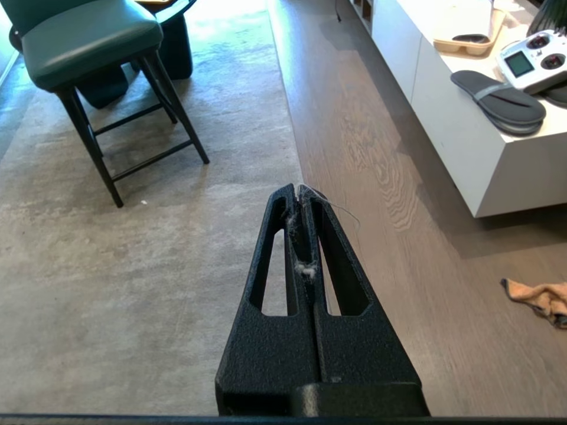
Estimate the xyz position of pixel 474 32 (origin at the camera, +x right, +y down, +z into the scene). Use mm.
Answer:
(555, -526, 1145)

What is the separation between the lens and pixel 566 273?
1.134m

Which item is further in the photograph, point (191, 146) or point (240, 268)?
point (191, 146)

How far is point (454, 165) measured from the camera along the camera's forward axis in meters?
1.245

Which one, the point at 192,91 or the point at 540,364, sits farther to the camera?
the point at 192,91

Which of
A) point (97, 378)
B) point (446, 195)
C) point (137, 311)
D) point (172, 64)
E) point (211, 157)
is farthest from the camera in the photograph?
point (172, 64)

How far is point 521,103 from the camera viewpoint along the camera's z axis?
0.958 meters

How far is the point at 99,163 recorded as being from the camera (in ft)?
4.490

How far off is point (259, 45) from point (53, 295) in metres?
1.717

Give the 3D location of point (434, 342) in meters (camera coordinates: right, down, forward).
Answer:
(0.411, 0.358, 1.052)

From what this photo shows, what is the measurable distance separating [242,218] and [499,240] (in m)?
0.857

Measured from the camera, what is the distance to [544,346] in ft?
3.323

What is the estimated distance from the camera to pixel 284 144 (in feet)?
5.392

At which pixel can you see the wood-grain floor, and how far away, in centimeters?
(446, 307), 110.9 centimeters

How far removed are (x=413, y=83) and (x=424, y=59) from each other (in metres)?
0.162

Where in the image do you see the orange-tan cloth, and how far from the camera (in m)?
(553, 301), 1.048 m

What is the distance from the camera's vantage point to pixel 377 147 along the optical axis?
1567 mm

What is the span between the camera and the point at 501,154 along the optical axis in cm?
97.1

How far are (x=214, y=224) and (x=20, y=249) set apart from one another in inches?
31.22
